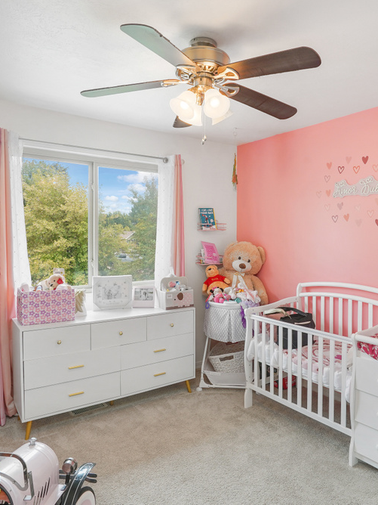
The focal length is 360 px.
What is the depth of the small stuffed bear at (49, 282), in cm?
290.2
